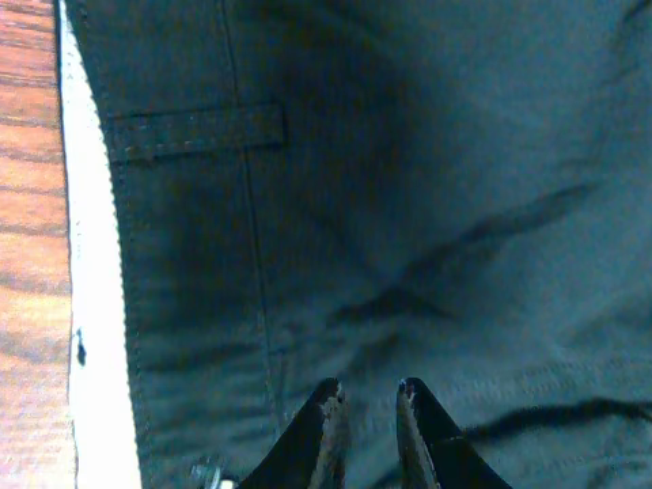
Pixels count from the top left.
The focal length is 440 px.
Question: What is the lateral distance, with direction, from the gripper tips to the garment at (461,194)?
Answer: About 1.3 inches to the right, I think.

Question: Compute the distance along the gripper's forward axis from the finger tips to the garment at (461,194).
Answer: Something like 3.2 inches.

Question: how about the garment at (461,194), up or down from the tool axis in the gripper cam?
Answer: Move up in the image.

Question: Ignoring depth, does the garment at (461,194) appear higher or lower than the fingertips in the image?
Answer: In the image, the garment at (461,194) appears higher than the fingertips.

